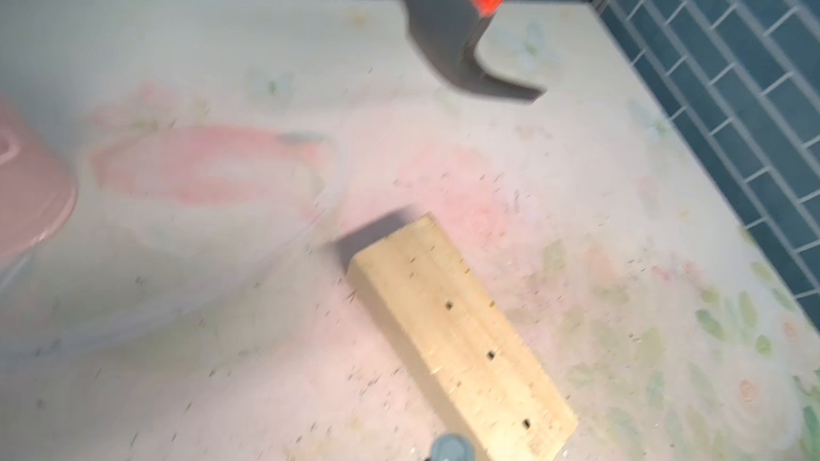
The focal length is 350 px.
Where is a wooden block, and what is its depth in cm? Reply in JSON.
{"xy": [477, 372], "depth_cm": 26.4}
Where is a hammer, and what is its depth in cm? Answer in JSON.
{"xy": [453, 6], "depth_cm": 16.5}
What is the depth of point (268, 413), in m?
0.242
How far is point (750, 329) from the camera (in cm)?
46.0
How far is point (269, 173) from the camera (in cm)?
30.5
